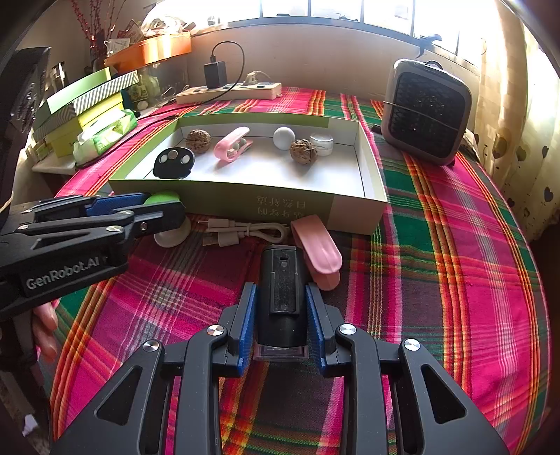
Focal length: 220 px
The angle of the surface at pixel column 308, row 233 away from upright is 82 deg.
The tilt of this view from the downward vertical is 41 deg.
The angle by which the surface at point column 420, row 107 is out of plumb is 7 deg.
